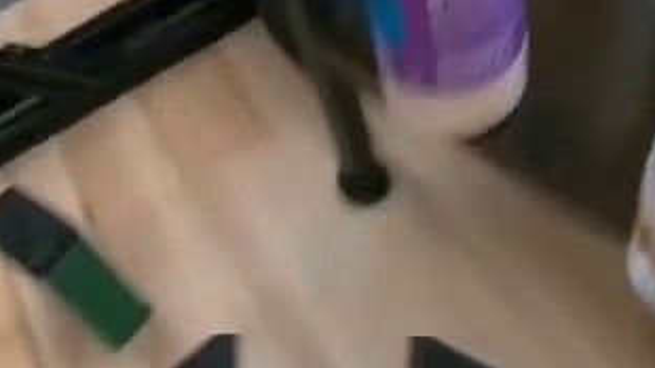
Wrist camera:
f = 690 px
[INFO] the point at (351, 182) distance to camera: 364 millimeters
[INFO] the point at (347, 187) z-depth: 370 millimeters
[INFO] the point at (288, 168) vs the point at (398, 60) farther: the point at (288, 168)
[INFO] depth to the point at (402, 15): 211 millimeters
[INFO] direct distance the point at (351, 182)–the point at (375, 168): 14 millimeters
